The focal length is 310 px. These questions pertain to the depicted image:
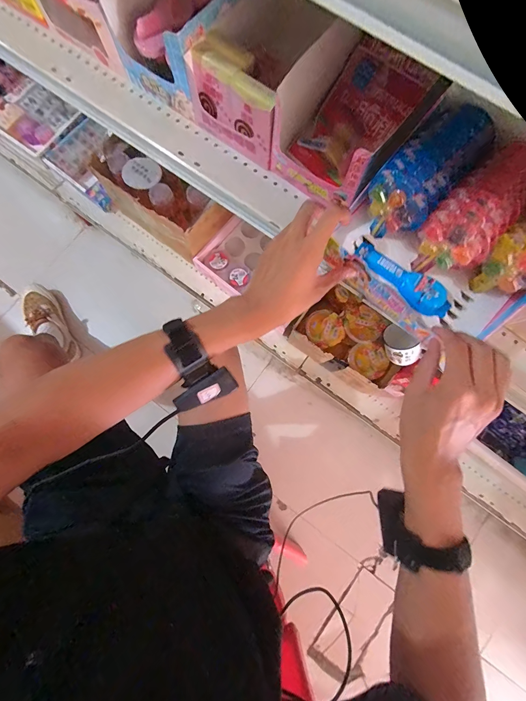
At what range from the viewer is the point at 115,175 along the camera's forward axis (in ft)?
2.363

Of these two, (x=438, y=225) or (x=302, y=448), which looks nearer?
(x=438, y=225)

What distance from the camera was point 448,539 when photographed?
29.4 cm

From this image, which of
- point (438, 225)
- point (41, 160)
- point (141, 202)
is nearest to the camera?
point (438, 225)

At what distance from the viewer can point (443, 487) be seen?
306 millimetres

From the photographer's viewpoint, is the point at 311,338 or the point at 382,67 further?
the point at 311,338

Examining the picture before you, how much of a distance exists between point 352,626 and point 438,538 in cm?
81.0

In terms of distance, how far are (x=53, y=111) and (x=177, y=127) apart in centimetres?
77.3

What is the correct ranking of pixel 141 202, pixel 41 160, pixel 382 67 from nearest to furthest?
pixel 382 67
pixel 141 202
pixel 41 160

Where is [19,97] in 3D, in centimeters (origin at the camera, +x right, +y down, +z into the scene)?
(-72.0, -75.0, 90.9)

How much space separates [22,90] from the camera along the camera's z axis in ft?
2.969

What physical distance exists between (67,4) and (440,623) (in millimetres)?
854

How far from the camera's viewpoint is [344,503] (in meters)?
0.971

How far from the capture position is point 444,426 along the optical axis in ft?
0.967

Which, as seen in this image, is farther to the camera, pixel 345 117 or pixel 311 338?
pixel 311 338

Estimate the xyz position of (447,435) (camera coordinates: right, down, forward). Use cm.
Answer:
(17.8, 8.2, 29.7)

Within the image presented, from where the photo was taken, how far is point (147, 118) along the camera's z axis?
1.592 feet

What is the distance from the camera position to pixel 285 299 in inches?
13.30

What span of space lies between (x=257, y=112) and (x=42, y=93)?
97.2 centimetres

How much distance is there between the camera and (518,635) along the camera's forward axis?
101.4 centimetres

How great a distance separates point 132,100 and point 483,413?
0.648 meters

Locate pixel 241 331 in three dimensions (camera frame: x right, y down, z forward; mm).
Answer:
(-24, -21, 341)

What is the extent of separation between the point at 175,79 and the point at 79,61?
213mm
